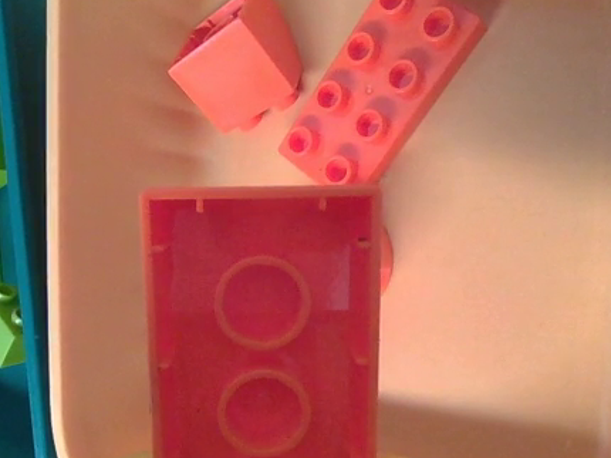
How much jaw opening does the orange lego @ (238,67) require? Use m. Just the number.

0.040

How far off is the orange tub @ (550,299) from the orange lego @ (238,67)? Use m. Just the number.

0.115

